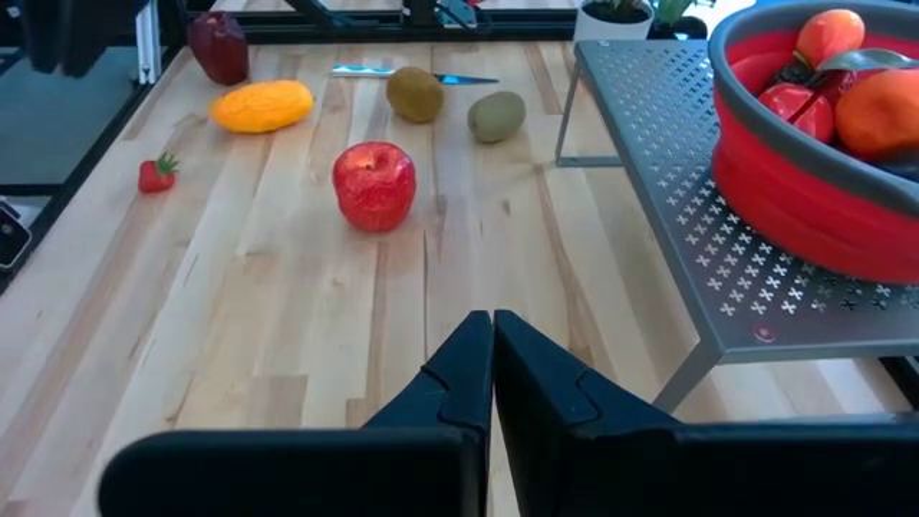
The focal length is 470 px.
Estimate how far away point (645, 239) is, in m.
0.447
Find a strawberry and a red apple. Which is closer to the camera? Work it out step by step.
Strawberry: at (158, 171), depth ≈ 47.8 cm
Red apple: at (375, 183), depth ≈ 39.8 cm
Depths: 39.8 < 47.8
Closer: red apple
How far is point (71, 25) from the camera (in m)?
0.316
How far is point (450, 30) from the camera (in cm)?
70.0
